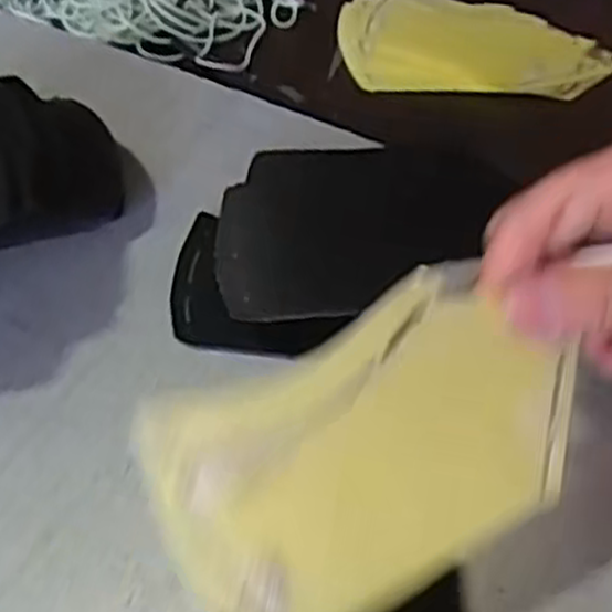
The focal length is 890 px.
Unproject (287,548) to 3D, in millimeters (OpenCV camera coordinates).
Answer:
(-5, 65, 241)

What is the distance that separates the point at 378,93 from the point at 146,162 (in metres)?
0.147

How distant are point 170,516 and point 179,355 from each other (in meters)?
0.110

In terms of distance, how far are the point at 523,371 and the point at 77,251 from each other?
0.199 m

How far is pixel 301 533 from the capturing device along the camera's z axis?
24.2cm

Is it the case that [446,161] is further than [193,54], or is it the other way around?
[193,54]

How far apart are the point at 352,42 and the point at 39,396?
301 millimetres

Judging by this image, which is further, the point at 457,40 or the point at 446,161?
the point at 457,40

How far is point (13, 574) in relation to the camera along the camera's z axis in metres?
0.278

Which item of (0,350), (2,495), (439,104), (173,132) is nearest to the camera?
(2,495)

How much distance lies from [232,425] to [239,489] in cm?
1.7

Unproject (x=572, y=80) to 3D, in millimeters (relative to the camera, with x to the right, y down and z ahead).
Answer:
(151, -128, 497)

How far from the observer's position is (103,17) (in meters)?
0.519

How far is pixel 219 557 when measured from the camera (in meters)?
0.238

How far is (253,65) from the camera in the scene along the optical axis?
19.80 inches

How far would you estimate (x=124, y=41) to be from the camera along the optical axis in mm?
514

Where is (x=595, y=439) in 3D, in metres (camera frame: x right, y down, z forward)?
(0.105, 0.048, 0.319)

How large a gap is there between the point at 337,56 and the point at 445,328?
12.04 inches

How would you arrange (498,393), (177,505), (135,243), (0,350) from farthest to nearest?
(135,243) → (0,350) → (498,393) → (177,505)

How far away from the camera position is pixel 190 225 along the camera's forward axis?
1.297 feet

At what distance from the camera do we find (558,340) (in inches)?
10.61

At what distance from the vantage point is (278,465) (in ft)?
0.800

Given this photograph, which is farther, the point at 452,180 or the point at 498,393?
the point at 452,180
